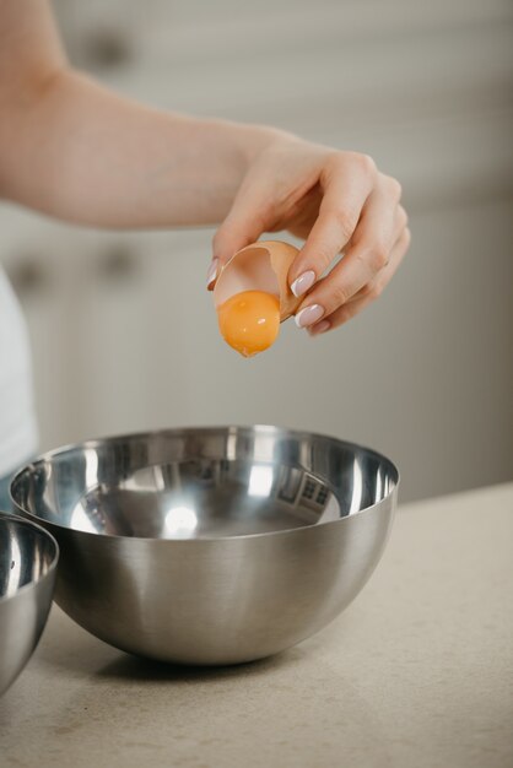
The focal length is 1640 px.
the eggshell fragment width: 4.5 cm
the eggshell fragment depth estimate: 104.9 cm
